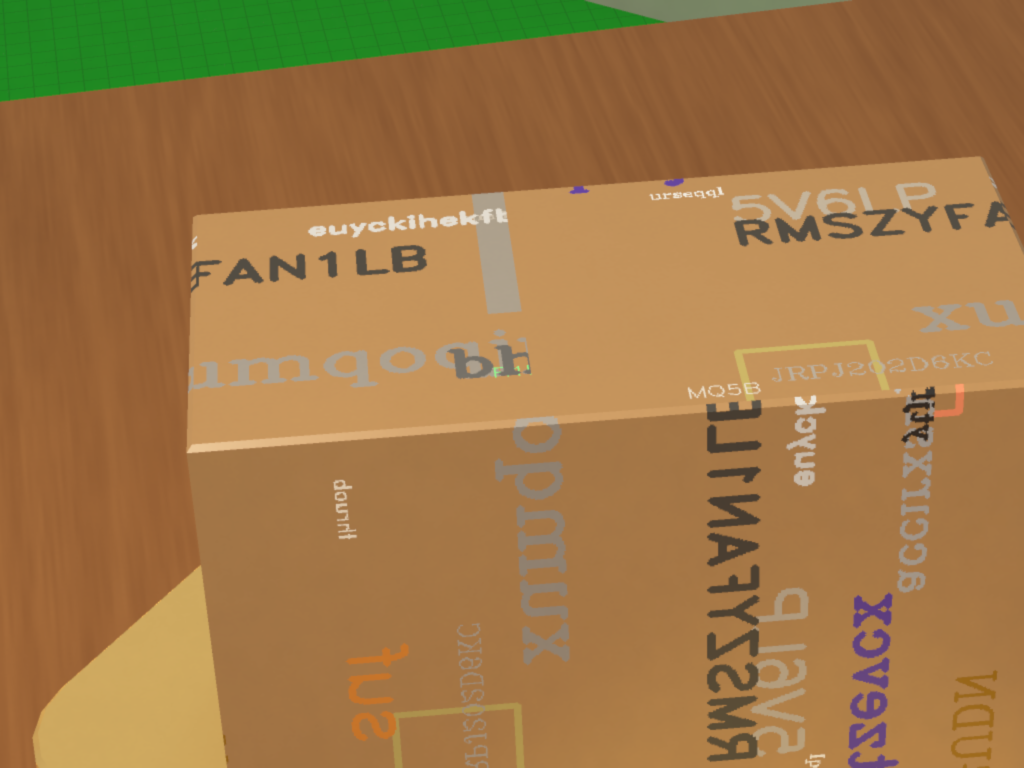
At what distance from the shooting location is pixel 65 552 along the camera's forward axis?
60.3 centimetres

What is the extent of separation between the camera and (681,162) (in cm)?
73.2

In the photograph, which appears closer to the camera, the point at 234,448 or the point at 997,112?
the point at 234,448

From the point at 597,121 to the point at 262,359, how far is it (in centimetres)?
36.5

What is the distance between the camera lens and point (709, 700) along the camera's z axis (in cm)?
41.3

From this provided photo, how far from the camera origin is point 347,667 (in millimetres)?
404

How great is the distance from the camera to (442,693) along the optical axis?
1.340 feet

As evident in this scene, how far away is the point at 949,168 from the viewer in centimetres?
43.5

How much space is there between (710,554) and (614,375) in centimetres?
3.0

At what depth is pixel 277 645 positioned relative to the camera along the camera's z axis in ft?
1.315

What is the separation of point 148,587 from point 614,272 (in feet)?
0.687

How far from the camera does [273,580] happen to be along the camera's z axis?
1.294 ft

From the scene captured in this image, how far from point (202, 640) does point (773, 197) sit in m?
0.128

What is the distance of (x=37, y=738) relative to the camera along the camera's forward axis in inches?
18.16

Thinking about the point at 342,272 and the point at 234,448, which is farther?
the point at 342,272

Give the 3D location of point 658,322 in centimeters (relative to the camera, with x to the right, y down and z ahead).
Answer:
(2.1, -0.9, 40.2)

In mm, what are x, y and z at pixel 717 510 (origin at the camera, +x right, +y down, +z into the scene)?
(29, 18, 394)

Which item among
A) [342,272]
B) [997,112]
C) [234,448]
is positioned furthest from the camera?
[997,112]

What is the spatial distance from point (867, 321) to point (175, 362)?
29.3cm

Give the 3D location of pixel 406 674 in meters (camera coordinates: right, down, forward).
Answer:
(-0.015, 0.042, 0.406)

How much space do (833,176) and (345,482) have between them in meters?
0.098

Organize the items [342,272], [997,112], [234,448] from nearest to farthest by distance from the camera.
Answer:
[234,448]
[342,272]
[997,112]

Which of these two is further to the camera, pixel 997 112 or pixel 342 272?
pixel 997 112
